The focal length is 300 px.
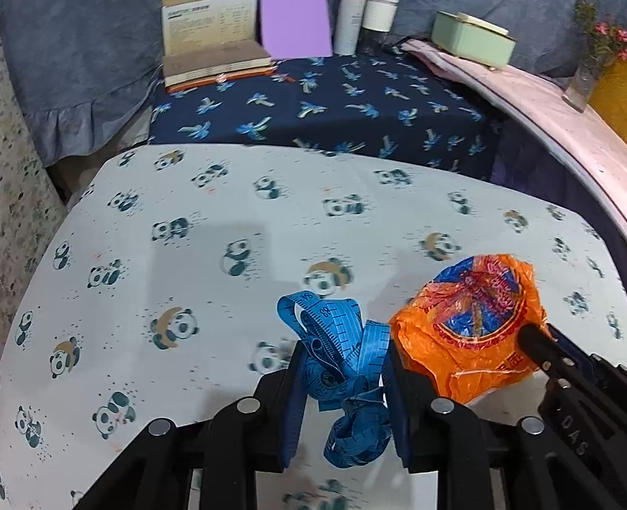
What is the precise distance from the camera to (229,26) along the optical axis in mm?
508

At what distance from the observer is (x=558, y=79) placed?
72.7cm

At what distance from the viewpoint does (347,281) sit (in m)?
0.216

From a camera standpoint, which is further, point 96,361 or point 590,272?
point 590,272

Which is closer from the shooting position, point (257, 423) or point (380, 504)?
point (257, 423)

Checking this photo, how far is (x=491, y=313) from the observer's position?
0.158 m

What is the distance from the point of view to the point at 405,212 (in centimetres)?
26.3

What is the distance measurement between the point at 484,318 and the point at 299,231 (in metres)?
0.152

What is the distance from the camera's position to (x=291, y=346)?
18.3 centimetres

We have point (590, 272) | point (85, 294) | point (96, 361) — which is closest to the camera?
point (96, 361)

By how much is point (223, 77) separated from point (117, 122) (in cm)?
28.6

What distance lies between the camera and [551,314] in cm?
20.3

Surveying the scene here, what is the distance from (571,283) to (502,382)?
0.177 metres

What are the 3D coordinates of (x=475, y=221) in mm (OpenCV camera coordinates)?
(156, -34, 263)

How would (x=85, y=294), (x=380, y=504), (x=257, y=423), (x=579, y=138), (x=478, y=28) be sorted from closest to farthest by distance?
(x=257, y=423)
(x=380, y=504)
(x=85, y=294)
(x=579, y=138)
(x=478, y=28)

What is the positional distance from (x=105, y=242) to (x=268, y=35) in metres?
0.574

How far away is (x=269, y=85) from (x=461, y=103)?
1.318ft

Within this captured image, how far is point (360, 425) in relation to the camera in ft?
0.312

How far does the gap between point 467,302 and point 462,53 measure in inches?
27.75

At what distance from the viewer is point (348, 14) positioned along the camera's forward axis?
0.561 meters

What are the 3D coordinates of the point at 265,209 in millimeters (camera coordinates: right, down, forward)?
(-41, -38, 255)

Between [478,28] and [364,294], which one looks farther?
[478,28]

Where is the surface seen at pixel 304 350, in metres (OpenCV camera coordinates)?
(-0.004, 0.035, 0.107)
